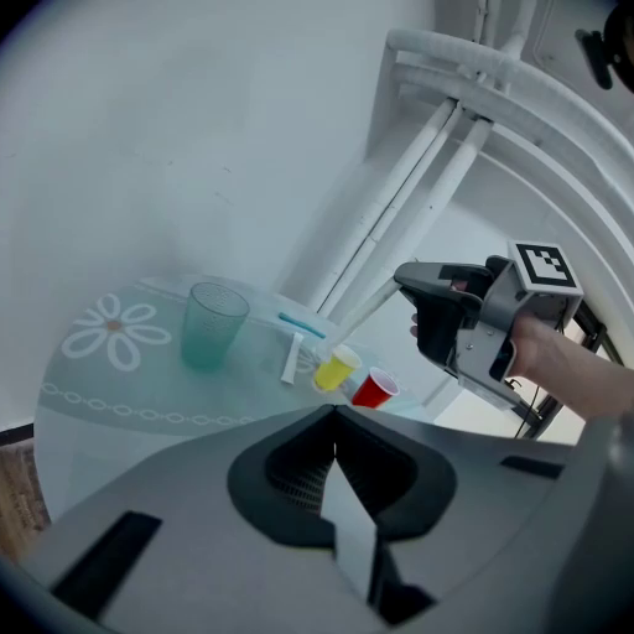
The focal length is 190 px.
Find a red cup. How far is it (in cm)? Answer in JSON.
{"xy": [379, 386], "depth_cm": 31.5}
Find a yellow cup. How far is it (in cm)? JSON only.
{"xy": [343, 362], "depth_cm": 32.1}
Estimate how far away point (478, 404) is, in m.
1.023
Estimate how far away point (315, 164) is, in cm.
66.3
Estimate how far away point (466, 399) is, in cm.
105.3
